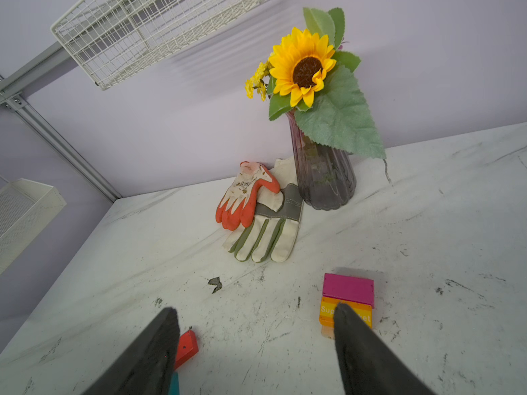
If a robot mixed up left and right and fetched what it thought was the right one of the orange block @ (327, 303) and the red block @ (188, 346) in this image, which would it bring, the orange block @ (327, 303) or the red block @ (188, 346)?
the red block
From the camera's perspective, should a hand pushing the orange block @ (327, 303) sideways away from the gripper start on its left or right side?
left
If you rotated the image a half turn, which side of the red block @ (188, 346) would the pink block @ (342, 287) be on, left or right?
left
